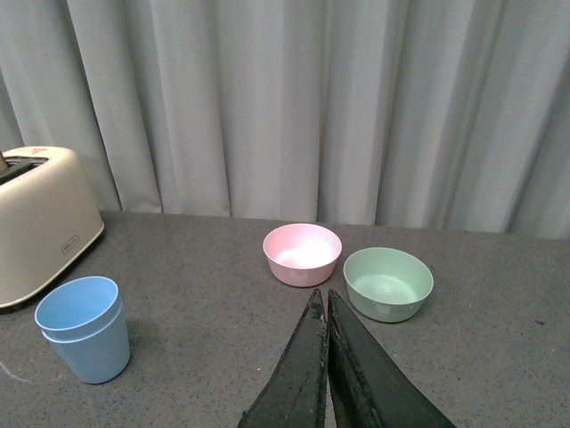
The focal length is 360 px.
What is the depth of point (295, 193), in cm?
66.2
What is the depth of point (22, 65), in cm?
56.3
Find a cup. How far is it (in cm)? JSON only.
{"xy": [80, 308], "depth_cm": 38.1}
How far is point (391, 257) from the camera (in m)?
0.521
